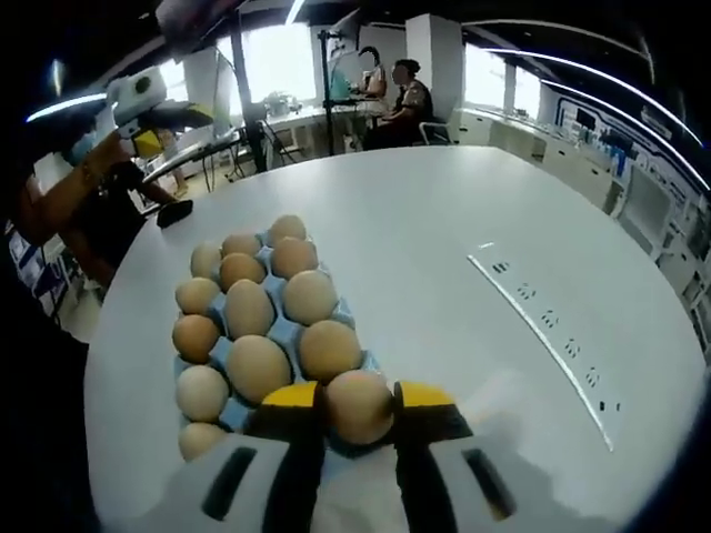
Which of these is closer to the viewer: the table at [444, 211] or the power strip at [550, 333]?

That would be the power strip.

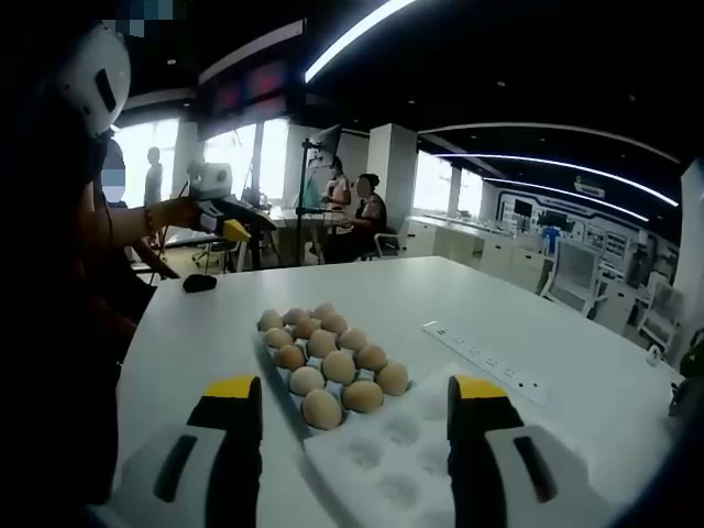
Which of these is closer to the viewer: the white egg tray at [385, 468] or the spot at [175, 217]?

That would be the white egg tray at [385, 468].

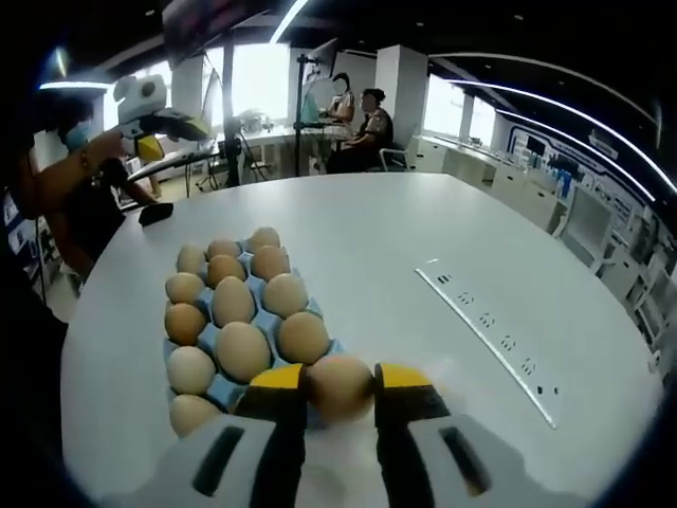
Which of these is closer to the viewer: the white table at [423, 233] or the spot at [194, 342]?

That would be the spot at [194, 342].

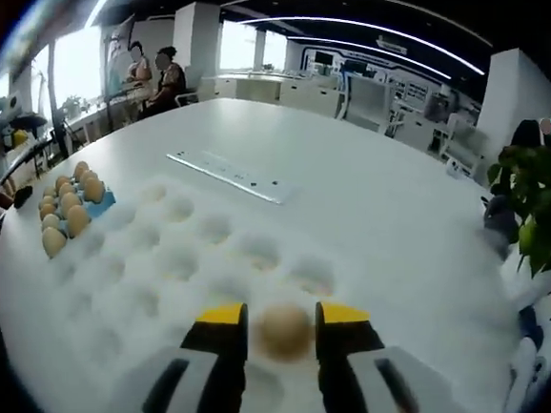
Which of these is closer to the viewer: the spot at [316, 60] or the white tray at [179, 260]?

That would be the white tray at [179, 260].

